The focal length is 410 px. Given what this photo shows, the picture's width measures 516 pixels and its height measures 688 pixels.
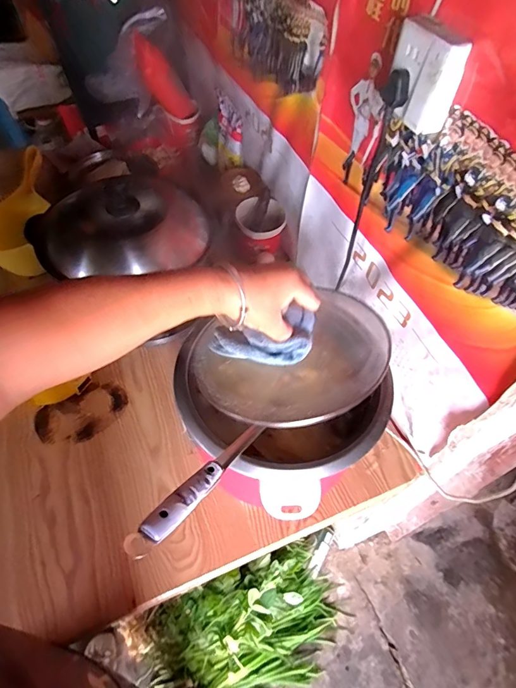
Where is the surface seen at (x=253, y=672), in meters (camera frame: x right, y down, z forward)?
(-0.012, 0.861, 1.067)

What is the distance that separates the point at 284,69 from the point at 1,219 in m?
0.660

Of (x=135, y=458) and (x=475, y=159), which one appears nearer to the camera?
(x=475, y=159)

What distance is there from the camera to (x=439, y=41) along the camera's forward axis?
0.407 m

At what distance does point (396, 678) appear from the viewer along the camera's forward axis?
1101 mm

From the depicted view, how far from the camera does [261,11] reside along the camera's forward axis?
0.766m

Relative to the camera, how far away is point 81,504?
63.9 centimetres

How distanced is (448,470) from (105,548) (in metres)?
0.713

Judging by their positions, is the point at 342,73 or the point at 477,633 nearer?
the point at 342,73

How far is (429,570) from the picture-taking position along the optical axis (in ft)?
4.111

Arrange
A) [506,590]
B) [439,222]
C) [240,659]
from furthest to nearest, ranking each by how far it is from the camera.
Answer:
1. [506,590]
2. [240,659]
3. [439,222]

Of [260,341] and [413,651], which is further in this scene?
[413,651]

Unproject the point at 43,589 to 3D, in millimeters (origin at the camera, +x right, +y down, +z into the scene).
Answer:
(-300, 344, 571)

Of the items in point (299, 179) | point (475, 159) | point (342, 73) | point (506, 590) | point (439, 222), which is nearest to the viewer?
point (475, 159)

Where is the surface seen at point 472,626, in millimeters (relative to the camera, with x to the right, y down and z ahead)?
(602, 794, 1146)

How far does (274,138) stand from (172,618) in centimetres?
113.9

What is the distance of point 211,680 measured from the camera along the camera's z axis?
1.045 meters

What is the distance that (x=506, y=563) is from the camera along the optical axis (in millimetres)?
1269

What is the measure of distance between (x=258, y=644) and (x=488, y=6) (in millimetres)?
1345

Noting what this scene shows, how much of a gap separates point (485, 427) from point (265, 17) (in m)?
0.865

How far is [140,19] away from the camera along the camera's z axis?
1024 mm

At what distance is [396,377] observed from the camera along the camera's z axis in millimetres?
701

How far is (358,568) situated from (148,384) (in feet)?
3.067
